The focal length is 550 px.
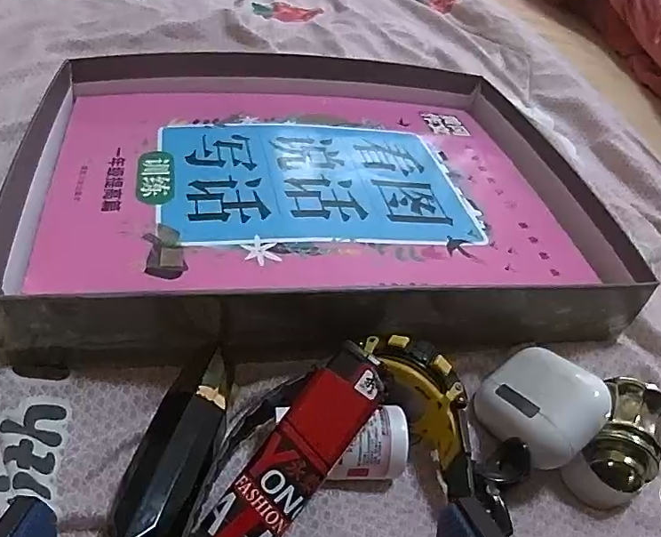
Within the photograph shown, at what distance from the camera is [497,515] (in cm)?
17.8

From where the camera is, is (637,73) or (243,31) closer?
(243,31)

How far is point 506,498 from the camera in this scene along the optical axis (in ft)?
0.624

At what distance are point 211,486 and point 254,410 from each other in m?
0.033

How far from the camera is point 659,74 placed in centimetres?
68.6

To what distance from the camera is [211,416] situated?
0.572ft

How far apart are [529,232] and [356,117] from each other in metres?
0.139

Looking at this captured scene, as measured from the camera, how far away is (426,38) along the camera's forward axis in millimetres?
539

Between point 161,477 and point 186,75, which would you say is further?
point 186,75

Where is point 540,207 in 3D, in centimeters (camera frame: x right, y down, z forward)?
(13.0, -4.1, 32.3)

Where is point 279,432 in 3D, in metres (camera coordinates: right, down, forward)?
(-0.016, 0.052, 0.169)

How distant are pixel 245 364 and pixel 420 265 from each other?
100 millimetres

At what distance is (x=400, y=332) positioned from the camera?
0.717 ft

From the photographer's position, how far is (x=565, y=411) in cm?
18.7

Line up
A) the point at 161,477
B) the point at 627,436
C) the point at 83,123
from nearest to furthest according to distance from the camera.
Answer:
the point at 161,477, the point at 627,436, the point at 83,123

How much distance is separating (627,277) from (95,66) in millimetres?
345

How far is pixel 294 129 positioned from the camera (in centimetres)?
33.5

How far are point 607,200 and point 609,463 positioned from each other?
0.239 metres

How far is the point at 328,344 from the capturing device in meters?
0.213

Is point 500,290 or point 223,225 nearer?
point 500,290

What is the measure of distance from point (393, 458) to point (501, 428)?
5.2cm

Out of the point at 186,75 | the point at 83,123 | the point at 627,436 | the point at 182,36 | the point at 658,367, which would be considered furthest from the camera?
the point at 182,36

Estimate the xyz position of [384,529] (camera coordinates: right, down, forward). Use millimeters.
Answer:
(20, 87, 171)
